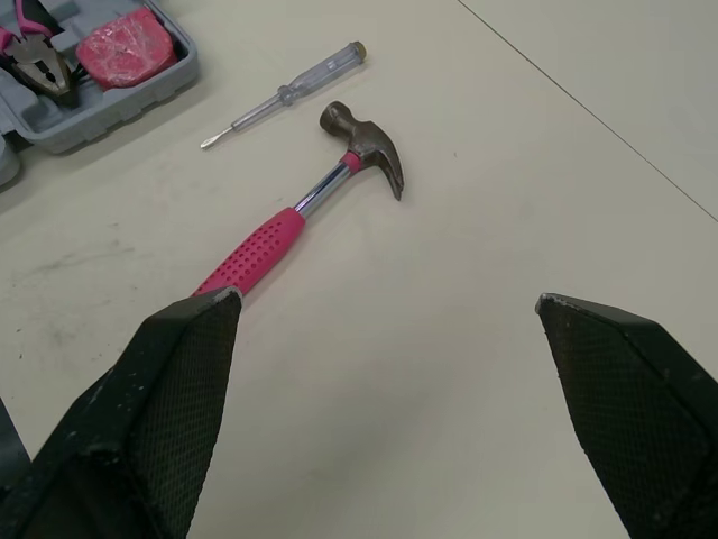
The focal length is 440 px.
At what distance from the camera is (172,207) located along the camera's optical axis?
0.866ft

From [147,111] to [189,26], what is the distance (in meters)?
0.078

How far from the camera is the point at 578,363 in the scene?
3.36 inches

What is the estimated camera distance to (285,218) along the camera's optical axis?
249 millimetres

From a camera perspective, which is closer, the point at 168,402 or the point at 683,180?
the point at 168,402

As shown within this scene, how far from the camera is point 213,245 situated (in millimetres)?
256

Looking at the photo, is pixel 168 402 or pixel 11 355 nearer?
pixel 168 402

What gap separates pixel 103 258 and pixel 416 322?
7.19 inches

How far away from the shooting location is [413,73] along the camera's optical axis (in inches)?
12.11

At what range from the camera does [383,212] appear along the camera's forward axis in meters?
0.266

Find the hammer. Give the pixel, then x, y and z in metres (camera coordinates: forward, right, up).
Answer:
(295,222), at (0.250, -0.038, 0.028)

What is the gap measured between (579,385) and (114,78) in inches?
12.18

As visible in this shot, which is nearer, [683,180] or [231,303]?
[231,303]

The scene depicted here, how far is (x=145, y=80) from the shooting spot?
0.918ft

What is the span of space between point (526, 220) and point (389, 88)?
0.426 feet

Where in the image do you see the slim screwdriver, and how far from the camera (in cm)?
(285, 97), 29.3 cm

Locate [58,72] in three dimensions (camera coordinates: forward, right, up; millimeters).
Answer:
(279, -195, 129)

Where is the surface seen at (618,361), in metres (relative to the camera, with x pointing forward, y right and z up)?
(0.073, 0.043, -0.015)

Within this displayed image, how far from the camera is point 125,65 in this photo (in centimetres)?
27.7
